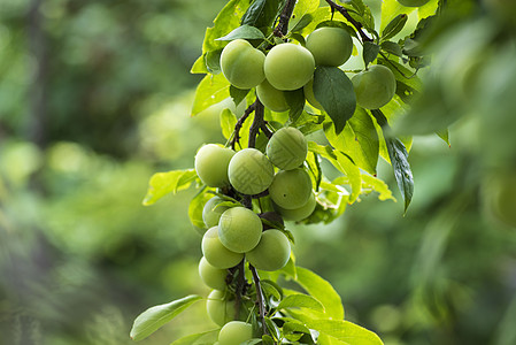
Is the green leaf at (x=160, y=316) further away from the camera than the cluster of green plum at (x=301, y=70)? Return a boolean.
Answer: true
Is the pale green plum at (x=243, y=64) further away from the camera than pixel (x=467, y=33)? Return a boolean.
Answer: true
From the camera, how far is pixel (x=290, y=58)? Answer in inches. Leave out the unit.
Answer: 17.9
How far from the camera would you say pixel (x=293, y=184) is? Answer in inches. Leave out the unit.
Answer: 19.8
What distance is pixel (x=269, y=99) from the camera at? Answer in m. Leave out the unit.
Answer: 0.493
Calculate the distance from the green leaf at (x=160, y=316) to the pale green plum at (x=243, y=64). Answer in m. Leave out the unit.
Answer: 0.179
